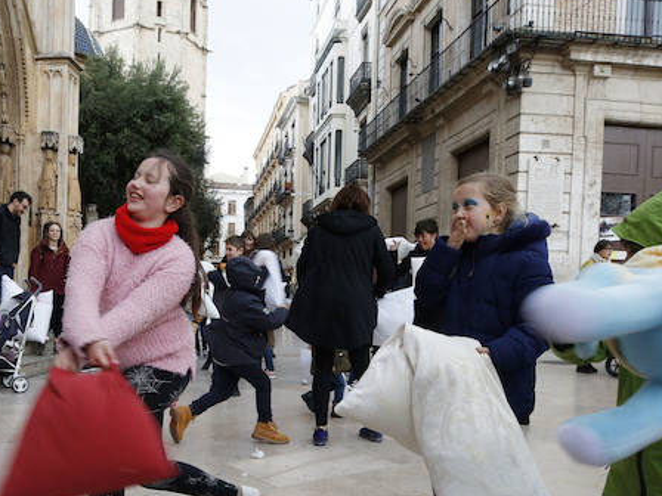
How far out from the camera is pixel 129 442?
6.25ft

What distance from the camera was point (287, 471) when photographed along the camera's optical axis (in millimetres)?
4365

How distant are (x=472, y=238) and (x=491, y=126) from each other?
47.9ft

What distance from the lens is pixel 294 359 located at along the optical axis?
1171 centimetres

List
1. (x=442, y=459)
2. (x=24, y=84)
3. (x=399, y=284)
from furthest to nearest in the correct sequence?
(x=24, y=84) → (x=399, y=284) → (x=442, y=459)

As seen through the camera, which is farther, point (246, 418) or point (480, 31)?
point (480, 31)

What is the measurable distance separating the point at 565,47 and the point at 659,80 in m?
2.31

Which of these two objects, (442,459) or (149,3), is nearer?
(442,459)

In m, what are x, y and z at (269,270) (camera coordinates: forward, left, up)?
(6.42, 0.58, -0.22)

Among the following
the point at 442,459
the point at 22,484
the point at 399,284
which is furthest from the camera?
the point at 399,284

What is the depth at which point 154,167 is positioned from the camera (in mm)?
2591

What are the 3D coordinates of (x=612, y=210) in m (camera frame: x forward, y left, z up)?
(16.44, -6.07, 0.75)

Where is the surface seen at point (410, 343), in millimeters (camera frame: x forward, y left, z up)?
(2663, -289, -367)

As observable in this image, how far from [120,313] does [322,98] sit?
37.2 metres

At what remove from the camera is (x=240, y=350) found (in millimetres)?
5213

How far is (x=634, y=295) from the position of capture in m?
1.41

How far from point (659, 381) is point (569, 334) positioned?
1.06 feet

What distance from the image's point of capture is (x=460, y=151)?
62.8 ft

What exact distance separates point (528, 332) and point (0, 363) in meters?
6.05

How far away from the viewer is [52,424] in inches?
73.3

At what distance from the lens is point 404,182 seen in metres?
23.5

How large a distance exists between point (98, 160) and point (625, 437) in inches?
994
